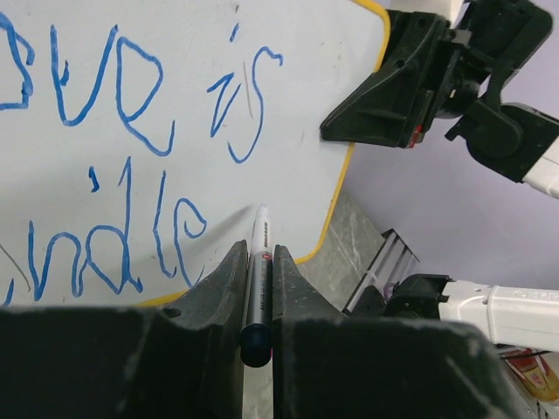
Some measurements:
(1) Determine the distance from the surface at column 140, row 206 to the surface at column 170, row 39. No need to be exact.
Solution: About 9 centimetres, straight-line.
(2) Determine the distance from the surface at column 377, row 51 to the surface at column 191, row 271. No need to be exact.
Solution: About 21 centimetres, straight-line.
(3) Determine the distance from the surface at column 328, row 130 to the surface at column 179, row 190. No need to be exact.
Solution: About 12 centimetres, straight-line.
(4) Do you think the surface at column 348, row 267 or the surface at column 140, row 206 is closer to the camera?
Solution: The surface at column 140, row 206 sits closer.
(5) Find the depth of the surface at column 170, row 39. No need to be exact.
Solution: That's 16 centimetres.
